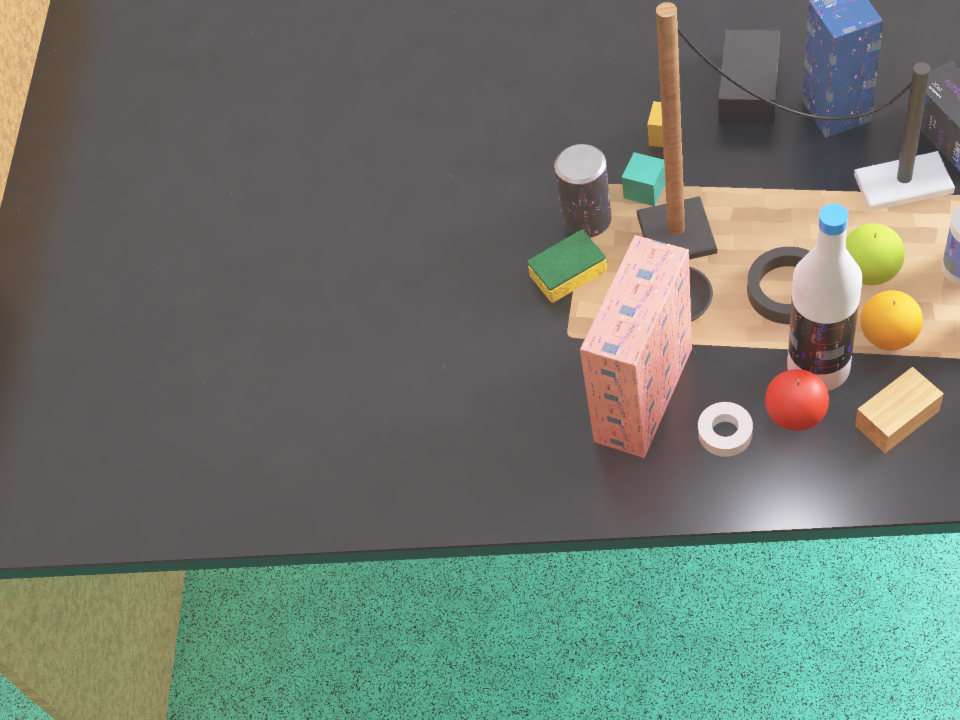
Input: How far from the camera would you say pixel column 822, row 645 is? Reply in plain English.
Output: That's 2.58 metres.
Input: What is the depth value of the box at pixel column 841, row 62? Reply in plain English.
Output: That's 1.88 metres.
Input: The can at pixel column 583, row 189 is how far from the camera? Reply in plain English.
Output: The can at pixel column 583, row 189 sits about 1.87 metres away.
